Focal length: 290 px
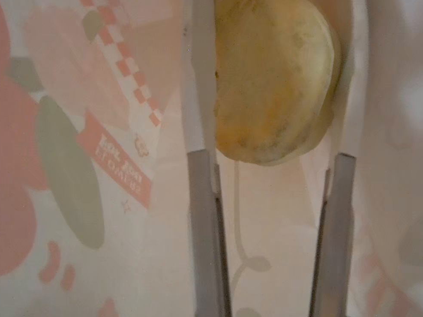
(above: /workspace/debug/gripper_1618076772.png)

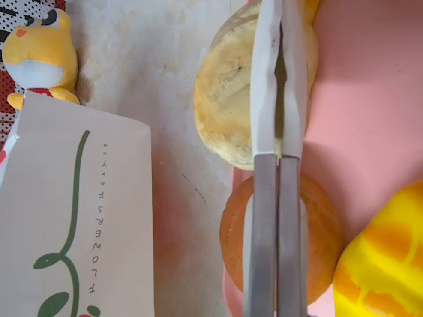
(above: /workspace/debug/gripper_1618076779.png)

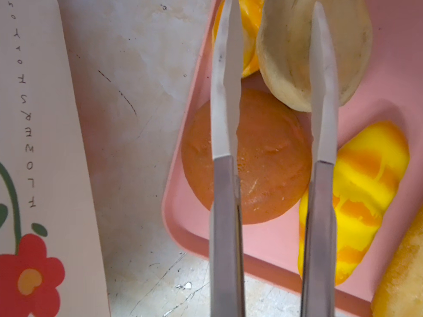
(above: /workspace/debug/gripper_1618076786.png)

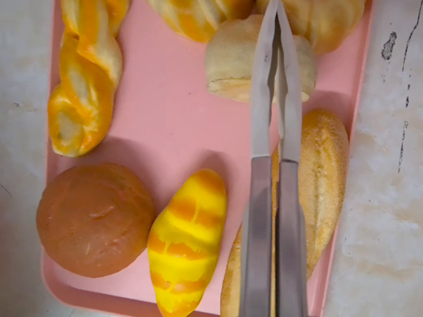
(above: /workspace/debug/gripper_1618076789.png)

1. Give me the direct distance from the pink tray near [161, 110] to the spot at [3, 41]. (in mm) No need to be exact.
161 millimeters
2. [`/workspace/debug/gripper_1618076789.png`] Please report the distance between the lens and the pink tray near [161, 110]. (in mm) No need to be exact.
273 millimeters
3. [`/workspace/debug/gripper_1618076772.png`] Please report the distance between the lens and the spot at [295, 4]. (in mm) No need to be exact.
108 millimeters
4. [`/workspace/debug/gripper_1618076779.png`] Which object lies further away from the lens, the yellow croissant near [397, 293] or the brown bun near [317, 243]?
the brown bun
